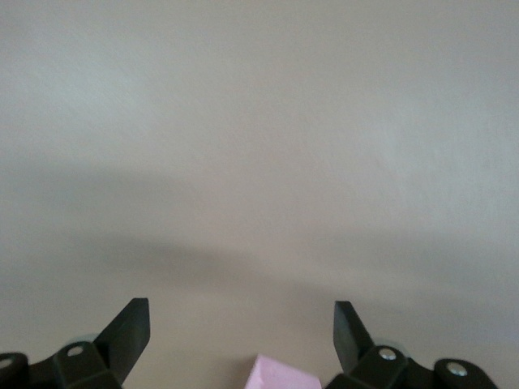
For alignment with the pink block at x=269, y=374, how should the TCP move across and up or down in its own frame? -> 17 millimetres to the right, 105 millimetres down
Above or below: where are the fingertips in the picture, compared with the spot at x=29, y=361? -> above
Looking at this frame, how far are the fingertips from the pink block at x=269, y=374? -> 150 millimetres
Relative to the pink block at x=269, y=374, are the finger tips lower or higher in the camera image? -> higher
